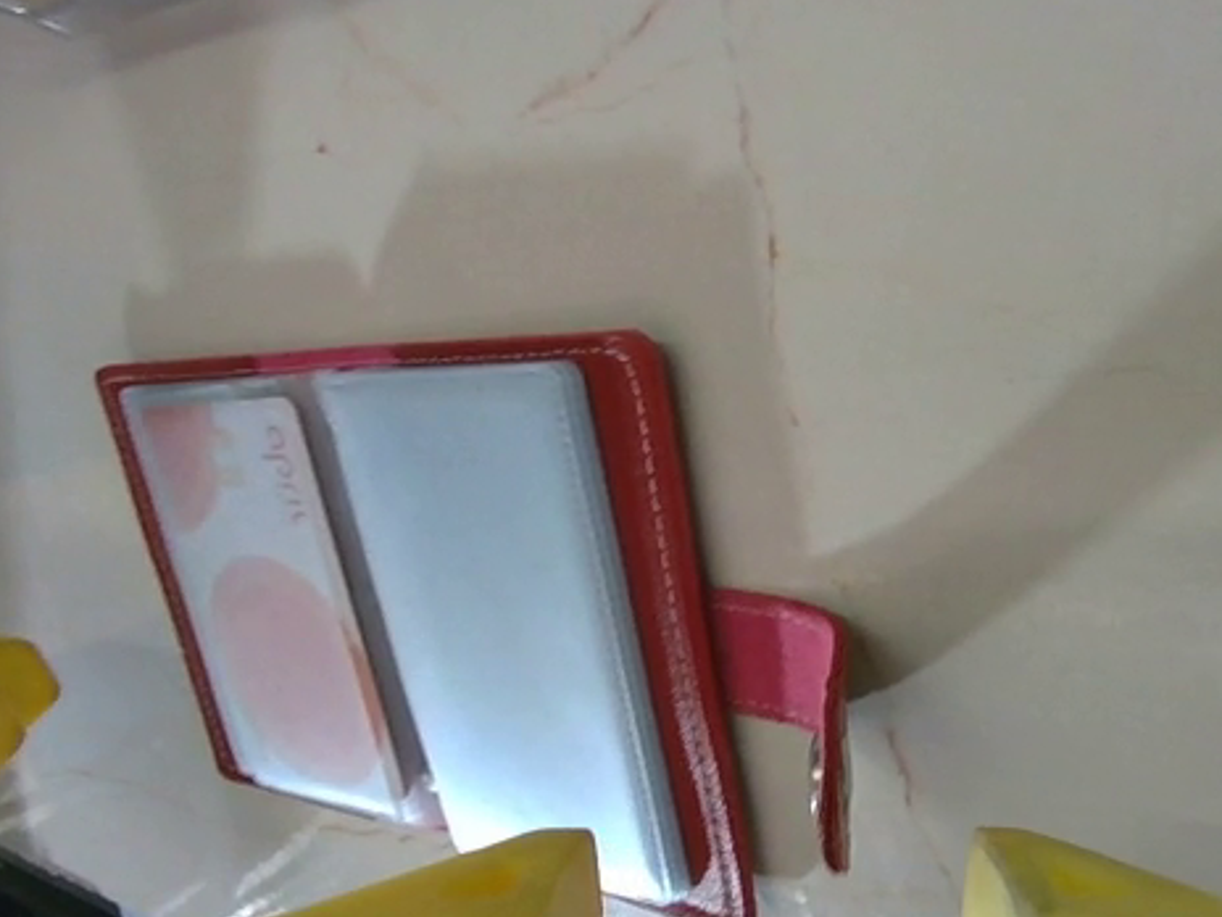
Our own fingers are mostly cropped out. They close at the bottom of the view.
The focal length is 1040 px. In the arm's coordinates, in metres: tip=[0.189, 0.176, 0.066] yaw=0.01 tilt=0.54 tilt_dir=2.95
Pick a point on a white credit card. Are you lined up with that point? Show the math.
White credit card: pixel (227, 465)
Spot straight below the gripper: (992, 638)
Error right in the picture ~ -0.157 m
Error up in the picture ~ 0.001 m
Picture right, in the arm's axes = (cos(yaw), sin(yaw)) = (cos(0.01), sin(0.01)) = (1.000, 0.010)
Picture up, in the arm's axes = (-sin(yaw), cos(yaw)) = (-0.010, 1.000)
Move = error right * picture right + error up * picture up = -0.157 * (1.000, 0.010) + 0.001 * (-0.010, 1.000) = (-0.157, -0.001) m
Goal = tip + move = (0.189, 0.176) + (-0.157, -0.001) = (0.032, 0.175) m
Distance to move = sqrt((-0.157)**2 + (-0.001)**2) = 0.157 m
Lined up (within 0.02 m)? 0.157 >= 0.02, so no
